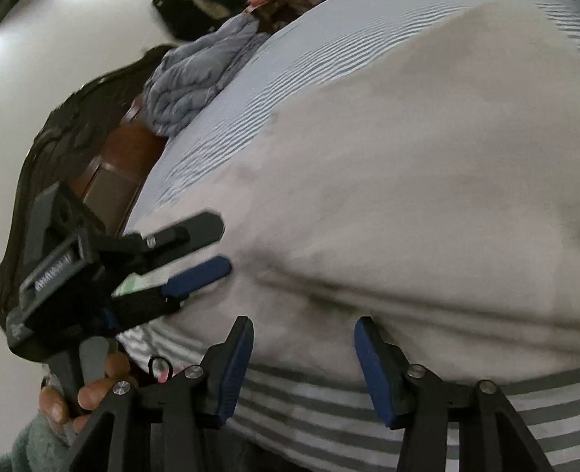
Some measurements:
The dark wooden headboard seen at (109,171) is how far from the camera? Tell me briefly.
Around 107.1 centimetres.

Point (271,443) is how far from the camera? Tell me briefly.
Around 11.5 centimetres.

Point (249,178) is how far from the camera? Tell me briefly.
Around 24.5 centimetres.

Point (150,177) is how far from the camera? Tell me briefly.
Around 110.8 centimetres.

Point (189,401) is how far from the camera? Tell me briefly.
Around 5.7 centimetres.

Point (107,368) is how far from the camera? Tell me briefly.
Around 11.9 centimetres.

